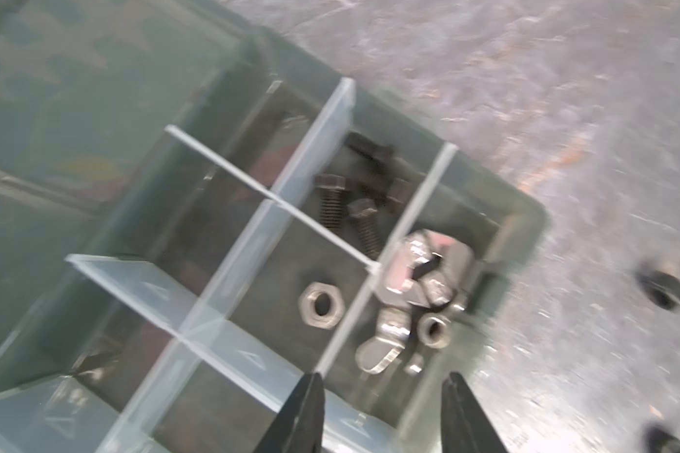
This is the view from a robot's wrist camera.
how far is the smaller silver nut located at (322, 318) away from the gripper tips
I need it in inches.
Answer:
Around 4 inches
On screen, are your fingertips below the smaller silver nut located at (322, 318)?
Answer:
Yes
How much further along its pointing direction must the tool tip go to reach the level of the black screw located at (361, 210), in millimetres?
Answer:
Around 113 millimetres
